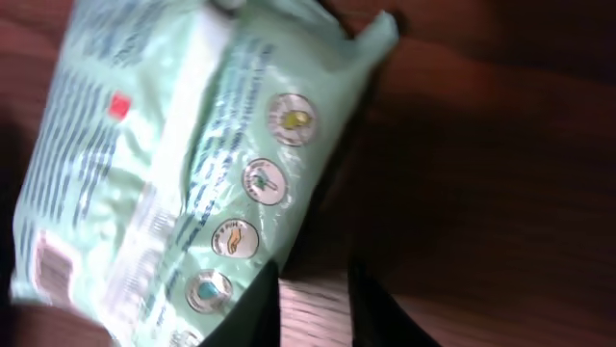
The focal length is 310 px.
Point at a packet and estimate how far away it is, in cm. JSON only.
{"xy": [164, 164], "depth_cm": 8.3}
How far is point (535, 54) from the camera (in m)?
0.079
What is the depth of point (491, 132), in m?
0.084
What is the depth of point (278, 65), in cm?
7.6
